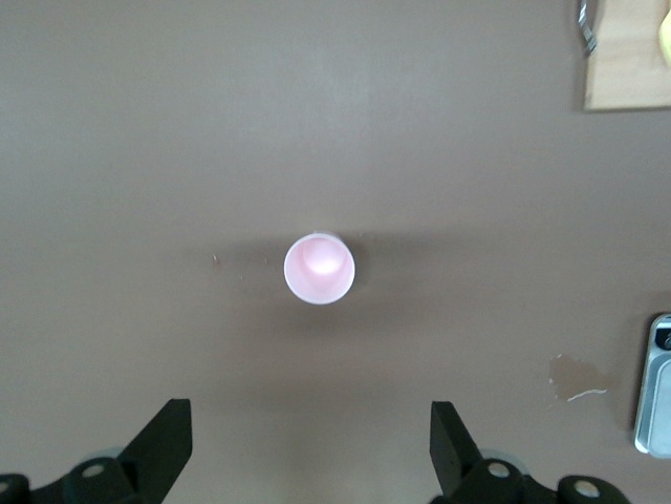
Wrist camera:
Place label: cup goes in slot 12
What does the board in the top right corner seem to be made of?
Light-coloured wood
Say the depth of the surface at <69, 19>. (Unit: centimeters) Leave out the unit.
45.6
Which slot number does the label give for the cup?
12
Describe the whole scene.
A pale pink cup stands near the middle of a plain greyish-brown surface, with a few drops of liquid around it. A wooden board is partly visible at the top right, and a pale blue phone-like object lies at the right edge near a small puddle. Two black gripper fingers reach in from the bottom.
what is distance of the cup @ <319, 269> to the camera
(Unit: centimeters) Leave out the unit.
51.4
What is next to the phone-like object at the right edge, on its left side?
A small puddle of liquid
